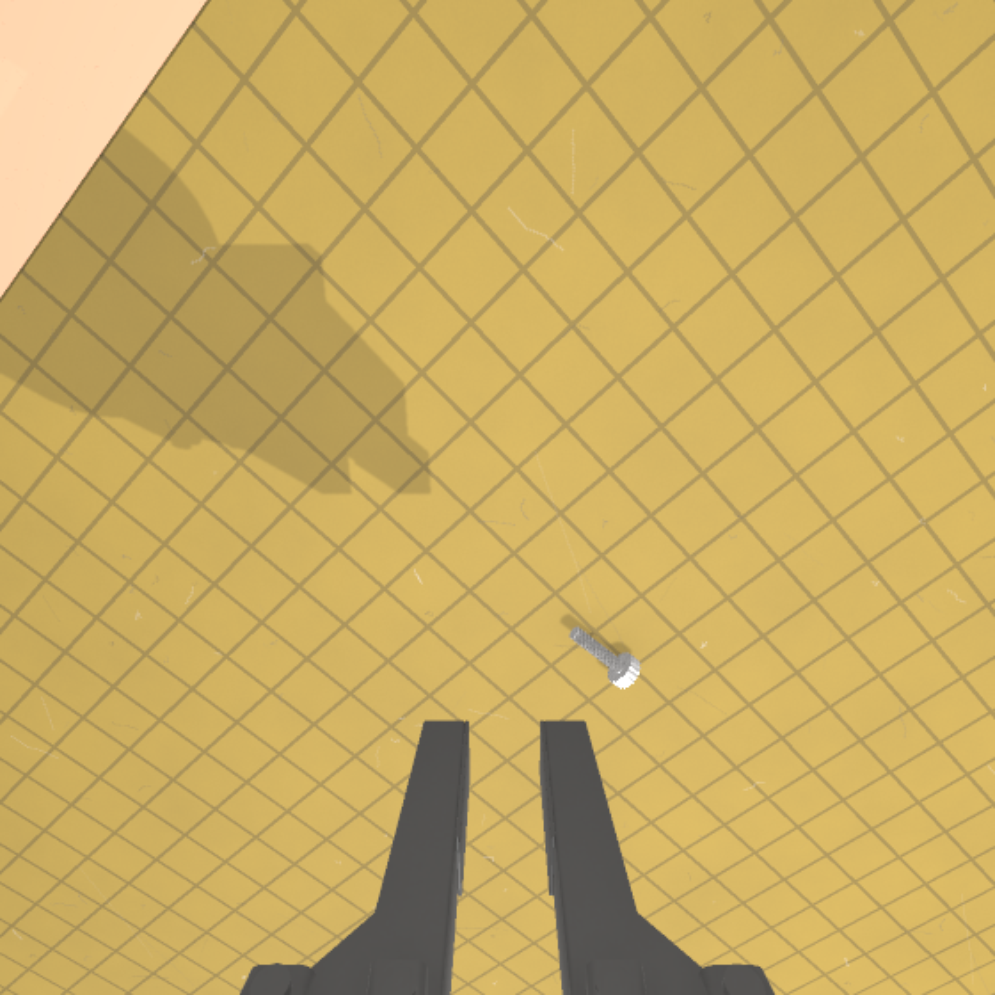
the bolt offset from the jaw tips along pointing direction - 0.078 metres
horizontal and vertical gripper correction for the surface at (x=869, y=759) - right: 0.143 metres, down: 0.085 metres
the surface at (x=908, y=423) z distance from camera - 0.179 metres
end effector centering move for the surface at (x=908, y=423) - right: 0.126 metres, up: 0.048 metres
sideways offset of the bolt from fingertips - right: 0.041 metres
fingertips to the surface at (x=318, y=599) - 0.110 metres
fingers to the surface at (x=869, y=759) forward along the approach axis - 0.085 metres
